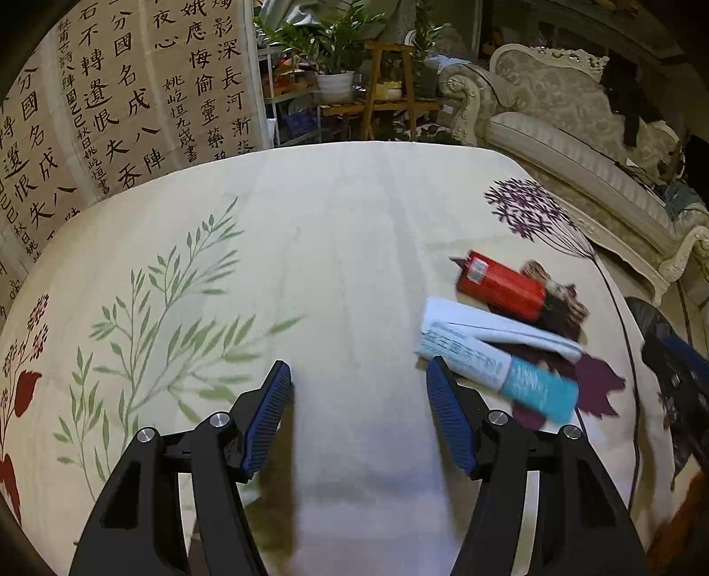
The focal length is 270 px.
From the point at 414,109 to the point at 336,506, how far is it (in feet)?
4.150

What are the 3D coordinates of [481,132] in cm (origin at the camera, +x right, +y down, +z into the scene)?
(67.4, -89.9, 116.2)

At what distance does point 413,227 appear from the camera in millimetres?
187

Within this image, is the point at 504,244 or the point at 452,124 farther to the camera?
the point at 452,124

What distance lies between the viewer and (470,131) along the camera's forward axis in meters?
1.200

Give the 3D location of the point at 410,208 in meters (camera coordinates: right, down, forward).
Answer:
(0.041, -0.070, 0.202)

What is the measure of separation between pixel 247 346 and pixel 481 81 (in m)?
1.579

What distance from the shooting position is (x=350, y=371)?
12.4 cm

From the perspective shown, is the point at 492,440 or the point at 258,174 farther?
the point at 258,174

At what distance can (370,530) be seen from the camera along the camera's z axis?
0.080m

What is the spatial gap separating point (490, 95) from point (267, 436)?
1.617m

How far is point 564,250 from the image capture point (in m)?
0.175

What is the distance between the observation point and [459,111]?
117.5 cm

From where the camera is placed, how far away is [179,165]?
0.639 metres

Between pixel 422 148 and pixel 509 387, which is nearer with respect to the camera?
pixel 509 387

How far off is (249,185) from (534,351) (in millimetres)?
267

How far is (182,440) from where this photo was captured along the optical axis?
67mm
